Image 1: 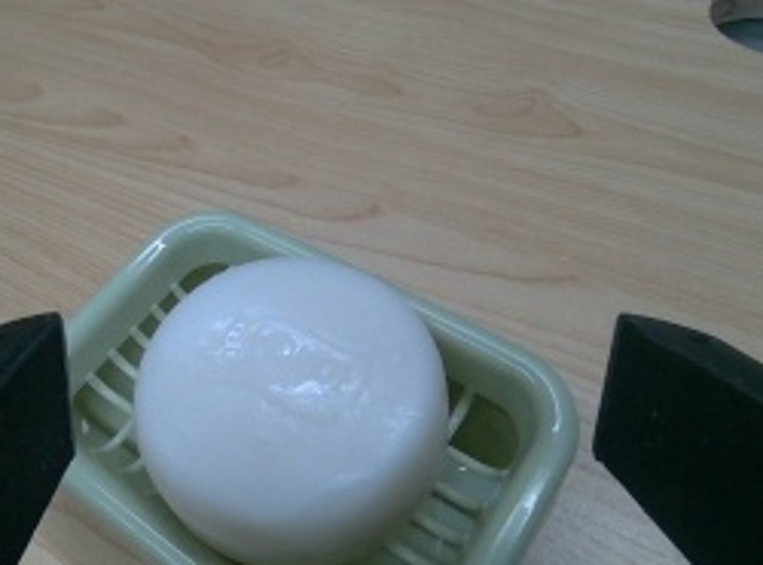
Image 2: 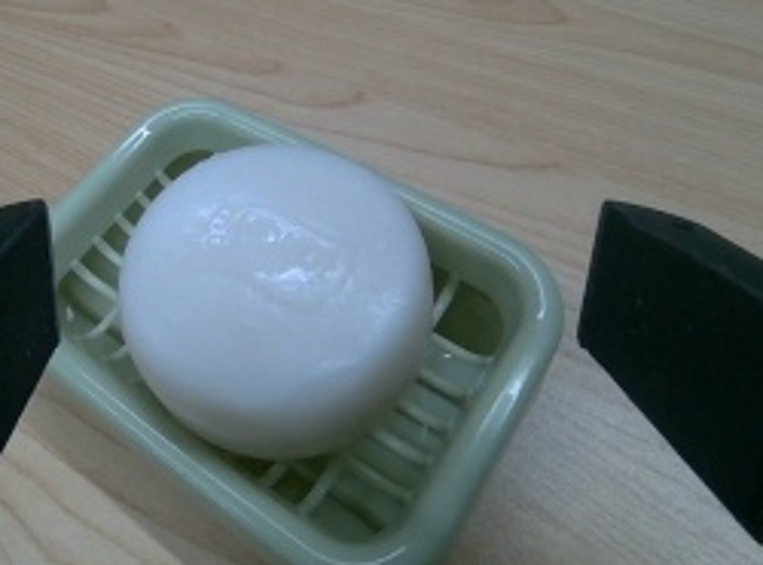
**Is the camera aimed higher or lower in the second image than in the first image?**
lower

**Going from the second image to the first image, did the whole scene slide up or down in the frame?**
down

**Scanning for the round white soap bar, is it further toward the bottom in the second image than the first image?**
no

